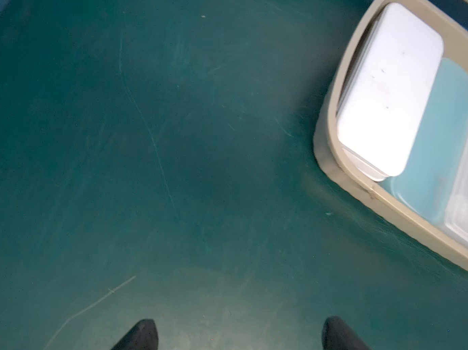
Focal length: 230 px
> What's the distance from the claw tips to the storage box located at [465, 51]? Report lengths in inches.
The fingertips are 16.0 inches from the storage box located at [465, 51].
